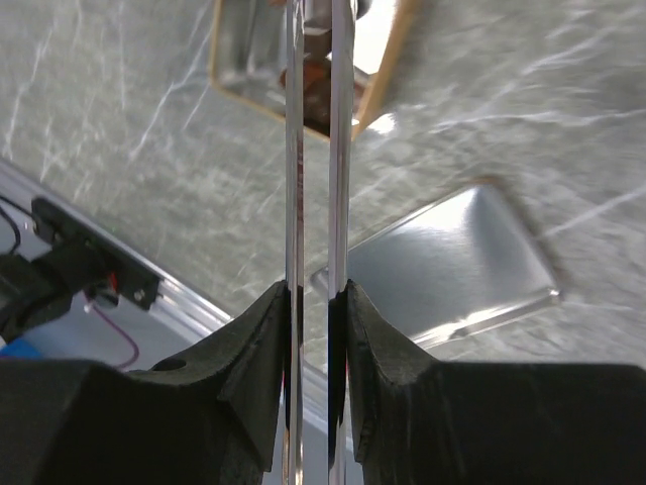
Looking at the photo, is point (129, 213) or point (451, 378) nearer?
point (451, 378)

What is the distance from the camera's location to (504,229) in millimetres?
303

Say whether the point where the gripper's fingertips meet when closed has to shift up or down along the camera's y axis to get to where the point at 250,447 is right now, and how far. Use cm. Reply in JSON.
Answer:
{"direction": "down", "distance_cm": 2.5}

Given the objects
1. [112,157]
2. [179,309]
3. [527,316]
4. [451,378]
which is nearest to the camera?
[451,378]

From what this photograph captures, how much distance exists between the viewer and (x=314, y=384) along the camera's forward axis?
478mm

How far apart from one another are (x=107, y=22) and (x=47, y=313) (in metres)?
0.314

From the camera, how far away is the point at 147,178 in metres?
0.424

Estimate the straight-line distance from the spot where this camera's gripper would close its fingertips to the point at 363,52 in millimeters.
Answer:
197

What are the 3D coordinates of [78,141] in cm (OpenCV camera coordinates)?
(-28.1, -11.0, 43.8)

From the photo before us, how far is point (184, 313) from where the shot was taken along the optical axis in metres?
0.514

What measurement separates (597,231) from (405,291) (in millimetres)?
157

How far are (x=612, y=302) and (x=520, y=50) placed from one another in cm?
19.8

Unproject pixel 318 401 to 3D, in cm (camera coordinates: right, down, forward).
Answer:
(-1.5, 19.9, 48.9)

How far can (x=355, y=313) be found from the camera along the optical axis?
108 millimetres

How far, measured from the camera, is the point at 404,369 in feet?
0.232

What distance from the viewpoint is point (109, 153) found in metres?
0.429

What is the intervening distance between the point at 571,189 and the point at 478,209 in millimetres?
63

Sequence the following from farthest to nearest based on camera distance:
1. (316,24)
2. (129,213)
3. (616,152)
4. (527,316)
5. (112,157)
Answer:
(129,213)
(112,157)
(527,316)
(316,24)
(616,152)

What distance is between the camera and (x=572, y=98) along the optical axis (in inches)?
9.72

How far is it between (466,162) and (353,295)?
20.4 centimetres

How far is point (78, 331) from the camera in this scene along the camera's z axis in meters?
0.656

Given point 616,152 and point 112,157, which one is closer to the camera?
point 616,152

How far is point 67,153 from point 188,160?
0.587ft

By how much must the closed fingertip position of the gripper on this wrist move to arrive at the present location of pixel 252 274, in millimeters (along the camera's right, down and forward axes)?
(-79, 18, 283)

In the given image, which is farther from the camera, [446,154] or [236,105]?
[236,105]

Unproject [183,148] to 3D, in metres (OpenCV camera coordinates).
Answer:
(-0.143, -0.090, 0.385)

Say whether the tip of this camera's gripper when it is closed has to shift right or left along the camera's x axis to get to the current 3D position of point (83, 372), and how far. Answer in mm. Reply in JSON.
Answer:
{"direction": "left", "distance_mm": 16}
